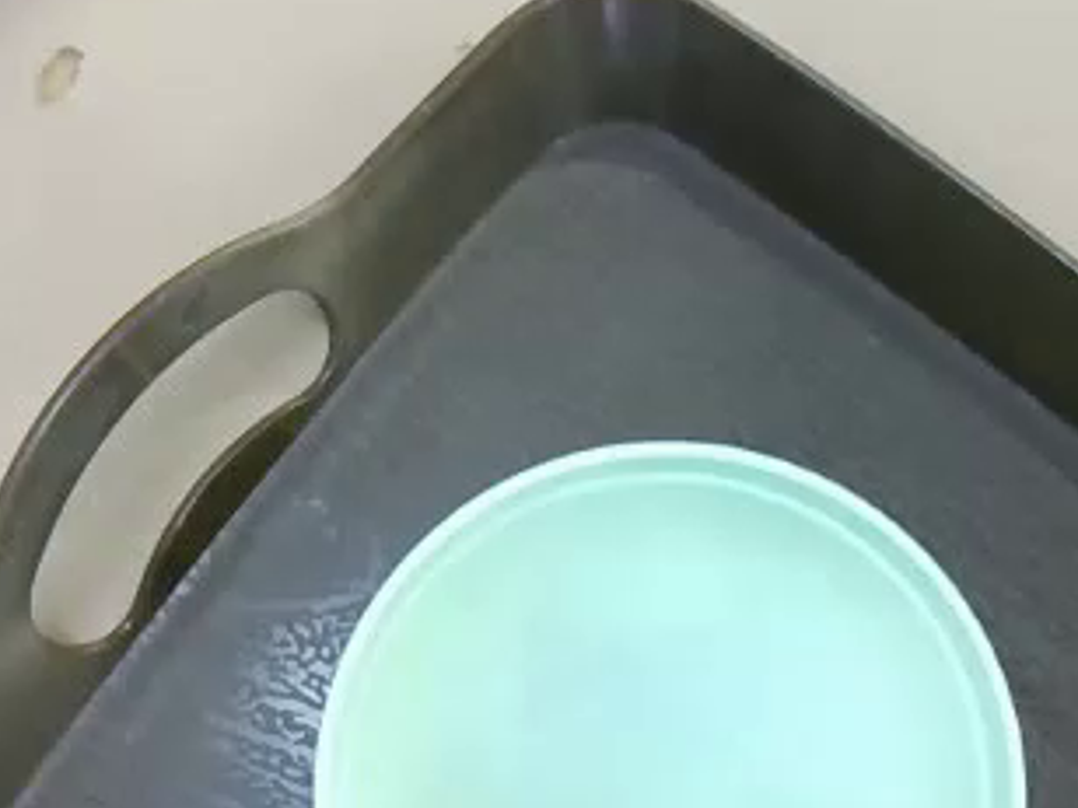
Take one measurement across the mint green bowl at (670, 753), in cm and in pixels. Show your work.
Real span ≈ 11.1 cm
Opposite edges: (316, 801), (1023, 801)
Apparent span = 1023 − 316 = 707 px
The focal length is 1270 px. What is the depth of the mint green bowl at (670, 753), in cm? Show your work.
Distance from the camera = focal length × real span ÷ apparent span = 1270 × 11.1 ÷ 707 = 19.9 cm
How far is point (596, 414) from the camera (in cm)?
25.6
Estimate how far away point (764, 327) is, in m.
0.264
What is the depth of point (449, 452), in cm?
25.1
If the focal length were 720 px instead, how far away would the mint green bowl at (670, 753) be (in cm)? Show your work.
Distance from the camera = focal length × real span ÷ apparent span = 720 × 11.1 ÷ 707 = 11.3 cm
